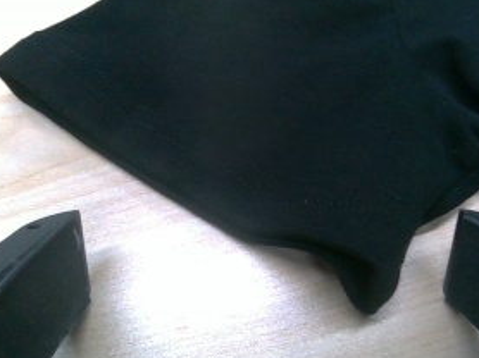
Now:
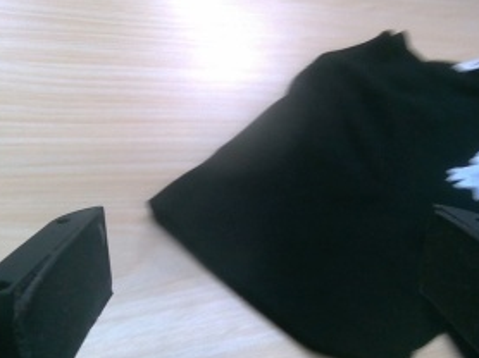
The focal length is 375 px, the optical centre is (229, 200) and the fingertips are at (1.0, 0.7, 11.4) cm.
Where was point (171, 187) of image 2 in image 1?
[35, 45]
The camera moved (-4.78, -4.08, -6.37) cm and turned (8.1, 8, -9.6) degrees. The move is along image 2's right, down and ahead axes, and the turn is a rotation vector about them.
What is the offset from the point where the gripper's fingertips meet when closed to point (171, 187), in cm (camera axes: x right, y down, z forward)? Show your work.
Match in image 1: (35, 45)
Lens distortion: small
Corrected for the turn = (35, 45) rotated by (-8.1, -8, 9.6) degrees = (2, 60)
Parallax in x = 2 - 171 = -169 px
Pixels from centre = 2 - 229 = -227 px
Depth = (focal length · move right - pixels from centre · move ahead) / parallax = (375 · (-4.78) - (-227) · (-6.37)) / (-169) = (-1792.5 - 1445.99) / (-169) = -3238.49 / (-169) = 19.2 cm
Right of the camera = (x - centre x) · depth / focal length = (171 - 229) · 19.2 / 375 = -3.0 cm
Down from the camera = (y - centre y) · depth / focal length = (187 - 200) · 19.2 / 375 = -0.7 cm
Offset = (right, down, depth) - fingertips = (-3.0, -0.7, 19.2) - (1.0, 0.7, 11.4) = (-4.0, -1.4, 7.8) cm
If I closed now, would that point be between the fingertips? no
